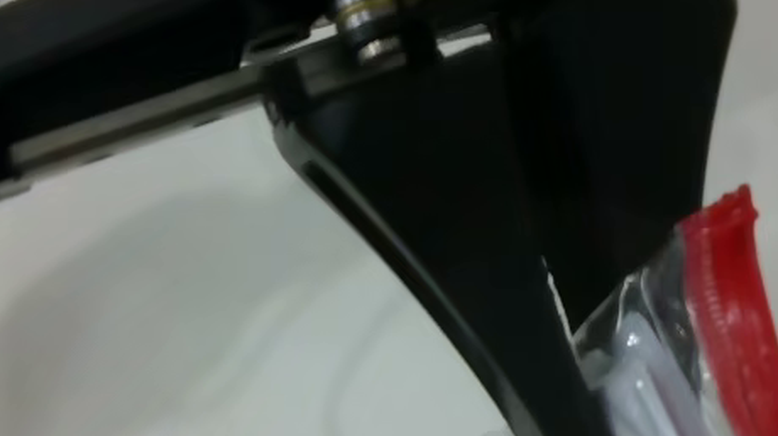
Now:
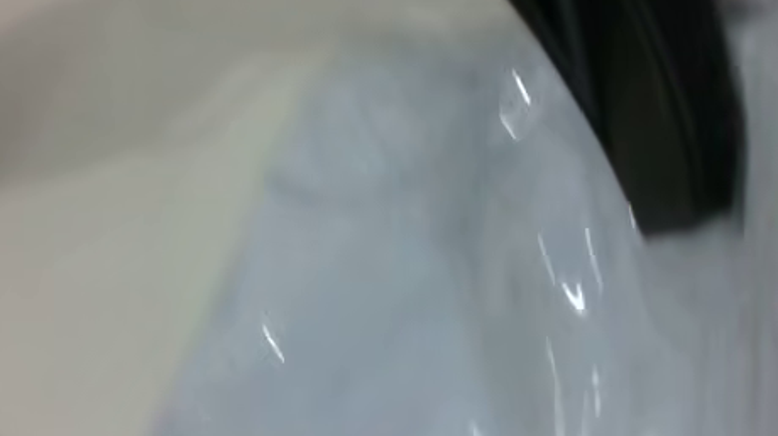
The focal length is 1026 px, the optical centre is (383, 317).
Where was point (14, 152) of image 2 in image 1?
[59, 382]
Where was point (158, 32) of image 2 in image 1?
[177, 232]
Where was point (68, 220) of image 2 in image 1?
out of view
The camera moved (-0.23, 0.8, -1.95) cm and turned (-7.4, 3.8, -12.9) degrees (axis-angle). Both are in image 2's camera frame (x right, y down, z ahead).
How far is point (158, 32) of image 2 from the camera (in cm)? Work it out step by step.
Same point in image 1: (177, 232)
Lens distortion: small
Corrected for the turn = (177, 232) rotated by (7.4, -3.8, 12.9) degrees = (141, 41)
Shift in x = 141 - 158 = -17 px
Pixels from centre = 141 - 383 = -242 px
Depth = (focal length * move right - pixels from centre * move ahead) / shift = (1026 * (-0.23) - (-242) * (-1.95)) / (-17) = (-235.98 - 471.9) / (-17) = -707.88 / (-17) = 41.6 cm
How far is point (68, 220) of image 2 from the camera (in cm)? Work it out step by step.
Same point in image 1: out of view, so can't triangulate
Depth ≈ 37.2 cm
